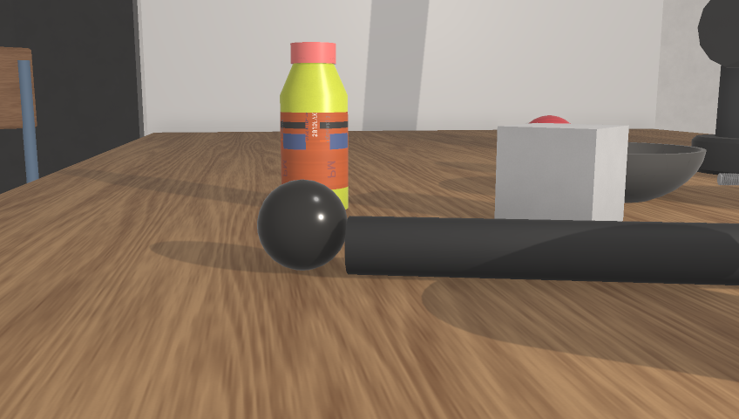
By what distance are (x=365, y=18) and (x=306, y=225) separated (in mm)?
1197

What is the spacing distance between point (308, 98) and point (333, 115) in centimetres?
2.0

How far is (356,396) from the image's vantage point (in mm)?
179

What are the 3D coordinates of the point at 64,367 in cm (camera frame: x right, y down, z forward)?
(-8.7, 4.5, 19.8)

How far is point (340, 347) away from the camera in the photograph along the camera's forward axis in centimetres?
21.3

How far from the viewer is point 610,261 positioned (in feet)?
0.897

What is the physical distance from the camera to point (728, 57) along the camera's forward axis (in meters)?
0.654

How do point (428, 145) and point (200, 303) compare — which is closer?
point (200, 303)

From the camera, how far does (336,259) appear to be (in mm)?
326

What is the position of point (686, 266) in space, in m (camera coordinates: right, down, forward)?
(0.124, 0.022, 0.271)

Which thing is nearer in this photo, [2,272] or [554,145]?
[2,272]

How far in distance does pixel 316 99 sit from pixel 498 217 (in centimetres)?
13.6

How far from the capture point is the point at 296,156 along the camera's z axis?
0.449 meters

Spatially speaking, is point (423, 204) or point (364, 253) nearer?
point (364, 253)

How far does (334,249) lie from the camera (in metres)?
0.296

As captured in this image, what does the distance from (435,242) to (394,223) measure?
0.063 ft

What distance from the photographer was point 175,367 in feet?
0.648
